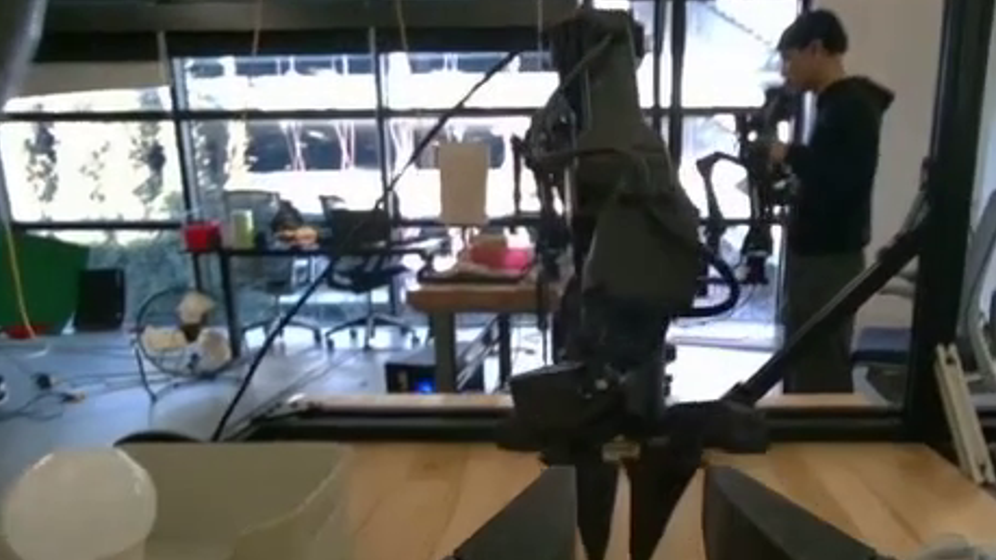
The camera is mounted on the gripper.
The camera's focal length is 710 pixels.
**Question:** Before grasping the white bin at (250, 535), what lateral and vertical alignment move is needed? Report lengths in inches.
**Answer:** 7.8 left; 6.5 down

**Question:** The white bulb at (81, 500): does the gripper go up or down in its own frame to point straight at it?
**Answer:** down

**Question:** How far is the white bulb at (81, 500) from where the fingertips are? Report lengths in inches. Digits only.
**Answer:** 11.5

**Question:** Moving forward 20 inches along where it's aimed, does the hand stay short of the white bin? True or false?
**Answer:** false

